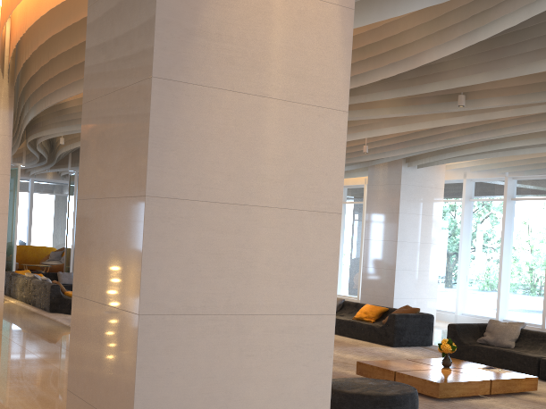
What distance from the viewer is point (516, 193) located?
58.0 ft

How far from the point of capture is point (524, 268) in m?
17.3

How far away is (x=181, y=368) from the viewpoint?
171 inches

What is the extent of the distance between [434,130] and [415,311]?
317 cm

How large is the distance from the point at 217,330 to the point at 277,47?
65.1 inches

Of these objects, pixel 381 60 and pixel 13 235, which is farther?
pixel 13 235

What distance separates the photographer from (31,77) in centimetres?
1242

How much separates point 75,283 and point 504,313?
1409 cm

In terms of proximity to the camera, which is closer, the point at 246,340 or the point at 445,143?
the point at 246,340

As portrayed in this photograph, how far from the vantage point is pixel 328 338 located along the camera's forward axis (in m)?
4.80

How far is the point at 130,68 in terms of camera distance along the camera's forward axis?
4588 millimetres

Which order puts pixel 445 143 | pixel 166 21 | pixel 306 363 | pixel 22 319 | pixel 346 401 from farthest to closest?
pixel 22 319
pixel 445 143
pixel 346 401
pixel 306 363
pixel 166 21

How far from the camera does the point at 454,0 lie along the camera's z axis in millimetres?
6769

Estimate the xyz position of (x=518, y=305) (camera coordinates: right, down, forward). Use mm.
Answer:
(5516, 2267, 17298)

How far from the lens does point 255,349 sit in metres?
4.56

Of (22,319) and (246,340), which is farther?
(22,319)

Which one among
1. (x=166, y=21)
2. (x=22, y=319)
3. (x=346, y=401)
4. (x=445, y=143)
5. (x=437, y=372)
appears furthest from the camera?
(x=22, y=319)

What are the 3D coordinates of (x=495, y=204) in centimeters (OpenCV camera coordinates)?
(520, 0, 1822)

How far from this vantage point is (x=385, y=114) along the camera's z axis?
10.8 metres

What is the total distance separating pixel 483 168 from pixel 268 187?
14448 millimetres

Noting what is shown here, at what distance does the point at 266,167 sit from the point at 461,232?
14972 mm

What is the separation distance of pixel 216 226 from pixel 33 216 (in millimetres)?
27355

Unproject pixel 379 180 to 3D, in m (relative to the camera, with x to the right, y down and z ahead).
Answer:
(2.40, -0.54, 17.85)
